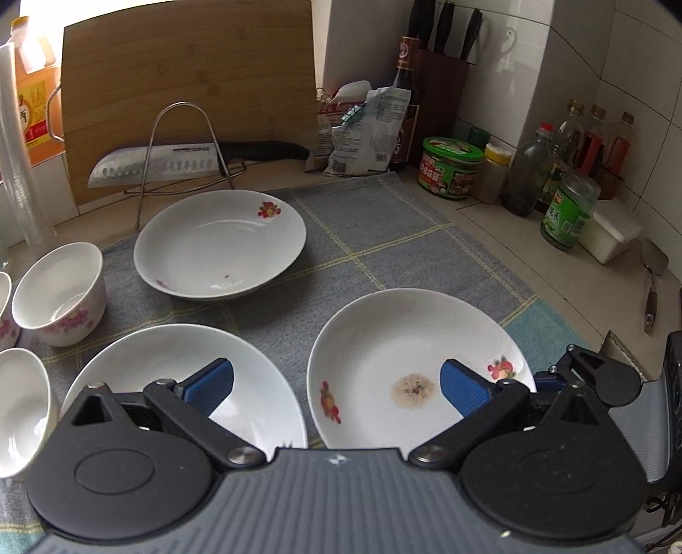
### Which one is closer up, the spot at pixel (303, 140) or the spot at pixel (176, 304)?
The spot at pixel (176, 304)

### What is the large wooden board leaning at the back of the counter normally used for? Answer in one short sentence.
It is used as a surface for cutting food.

### Which one's further back, the spot at pixel (134, 374) or the spot at pixel (160, 270)?
The spot at pixel (160, 270)

### Judging by depth only, is the spot at pixel (547, 183) nearer to the viewer than the spot at pixel (568, 272)? (yes/no)
No

### In this picture, how far from the camera is the knife near (170, 160) in centimetres?
~33.0 centimeters

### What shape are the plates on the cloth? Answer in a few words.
Round and shallow

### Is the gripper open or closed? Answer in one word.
Open

